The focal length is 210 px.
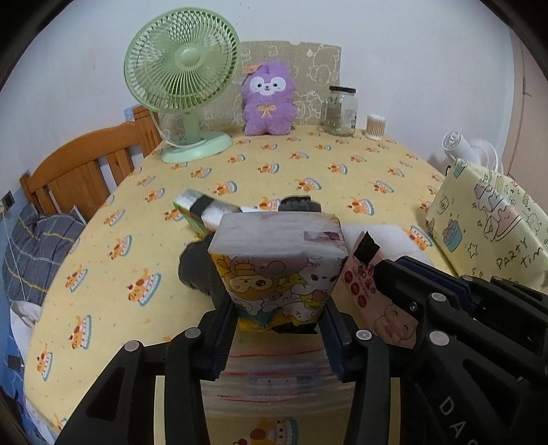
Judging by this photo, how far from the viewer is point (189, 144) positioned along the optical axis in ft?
1.345

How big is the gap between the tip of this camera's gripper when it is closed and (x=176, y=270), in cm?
10.7

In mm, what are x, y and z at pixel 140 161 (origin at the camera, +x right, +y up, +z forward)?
(-468, 268, 582)

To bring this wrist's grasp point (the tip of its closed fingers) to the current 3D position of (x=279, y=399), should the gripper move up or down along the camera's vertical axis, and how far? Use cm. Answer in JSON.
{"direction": "down", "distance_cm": 6.6}

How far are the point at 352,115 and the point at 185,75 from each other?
42.1 cm

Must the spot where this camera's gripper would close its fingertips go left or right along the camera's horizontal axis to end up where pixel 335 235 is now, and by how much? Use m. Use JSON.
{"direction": "right", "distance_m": 0.023}

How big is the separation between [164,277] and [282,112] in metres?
0.468

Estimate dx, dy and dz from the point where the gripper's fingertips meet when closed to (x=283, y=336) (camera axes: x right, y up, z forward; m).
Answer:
(0.005, -0.034, 0.007)

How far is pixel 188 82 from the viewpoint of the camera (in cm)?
26.1

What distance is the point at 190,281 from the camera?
155 millimetres

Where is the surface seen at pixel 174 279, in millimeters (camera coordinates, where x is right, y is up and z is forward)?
(-93, -37, 174)

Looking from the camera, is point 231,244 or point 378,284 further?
point 378,284

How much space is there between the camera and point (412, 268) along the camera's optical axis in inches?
3.96

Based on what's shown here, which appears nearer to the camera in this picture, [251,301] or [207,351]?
[207,351]

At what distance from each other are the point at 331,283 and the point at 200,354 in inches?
2.28

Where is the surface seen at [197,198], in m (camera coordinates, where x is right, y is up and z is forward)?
(-0.069, 0.036, 0.174)

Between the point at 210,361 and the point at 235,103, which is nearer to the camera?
the point at 210,361

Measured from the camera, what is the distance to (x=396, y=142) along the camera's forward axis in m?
0.517

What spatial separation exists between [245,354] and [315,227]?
102 millimetres

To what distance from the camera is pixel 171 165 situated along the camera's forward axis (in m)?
0.377

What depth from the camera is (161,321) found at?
143 millimetres

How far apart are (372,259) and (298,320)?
0.058 m

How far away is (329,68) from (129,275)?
2.262 feet

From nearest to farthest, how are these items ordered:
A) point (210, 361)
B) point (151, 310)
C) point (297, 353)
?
point (210, 361), point (297, 353), point (151, 310)

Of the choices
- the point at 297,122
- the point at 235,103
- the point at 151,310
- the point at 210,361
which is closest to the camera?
the point at 210,361

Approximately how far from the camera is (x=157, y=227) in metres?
0.231

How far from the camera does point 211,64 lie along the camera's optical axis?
264 mm
